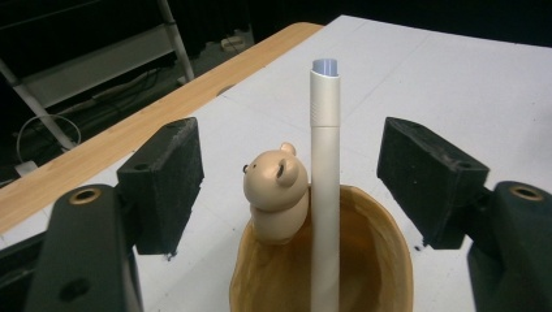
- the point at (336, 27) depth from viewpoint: 44.8 cm
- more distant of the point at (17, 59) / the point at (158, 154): the point at (17, 59)
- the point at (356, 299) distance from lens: 15.7 cm
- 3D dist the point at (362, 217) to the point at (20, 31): 153.1 cm
